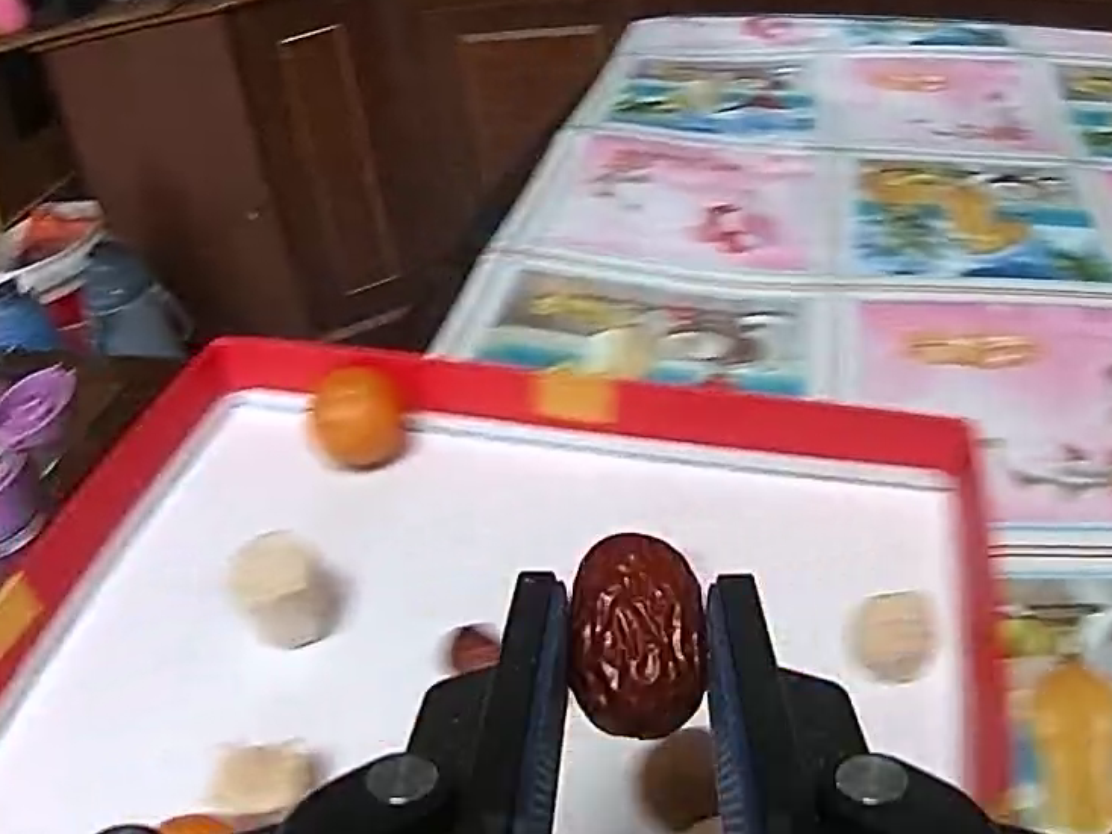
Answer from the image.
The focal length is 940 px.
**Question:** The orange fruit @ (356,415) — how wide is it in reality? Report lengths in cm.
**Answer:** ~3.3cm.

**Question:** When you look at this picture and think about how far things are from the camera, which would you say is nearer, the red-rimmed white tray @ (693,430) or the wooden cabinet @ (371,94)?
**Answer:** The red-rimmed white tray.

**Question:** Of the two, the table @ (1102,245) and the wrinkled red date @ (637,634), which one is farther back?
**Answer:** The table.

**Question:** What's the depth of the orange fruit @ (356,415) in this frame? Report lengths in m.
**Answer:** ~0.282m.

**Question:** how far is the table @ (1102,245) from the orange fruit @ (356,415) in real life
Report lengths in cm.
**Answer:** ~33.7cm.

